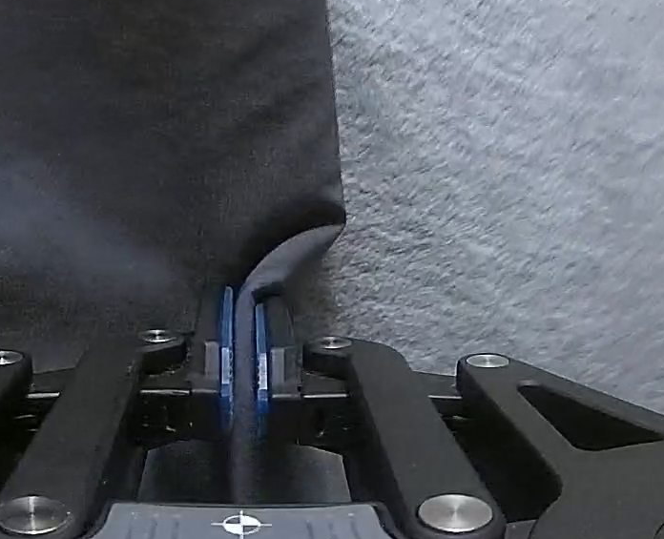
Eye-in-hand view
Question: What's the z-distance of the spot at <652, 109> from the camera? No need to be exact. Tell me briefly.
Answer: Relative to the camera, the spot at <652, 109> sits at a depth of 31 centimeters.

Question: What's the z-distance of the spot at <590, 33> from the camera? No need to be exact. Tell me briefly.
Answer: The camera is separated from the spot at <590, 33> by 29 centimeters.

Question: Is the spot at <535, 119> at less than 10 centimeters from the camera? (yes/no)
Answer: no

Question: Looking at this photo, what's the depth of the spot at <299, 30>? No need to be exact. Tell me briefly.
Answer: In this image, the depth of the spot at <299, 30> is roughly 17 centimeters.

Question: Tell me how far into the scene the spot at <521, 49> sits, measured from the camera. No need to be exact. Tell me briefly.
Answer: The range from the camera to the spot at <521, 49> is 26 centimeters.

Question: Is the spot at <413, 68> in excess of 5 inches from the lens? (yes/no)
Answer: yes

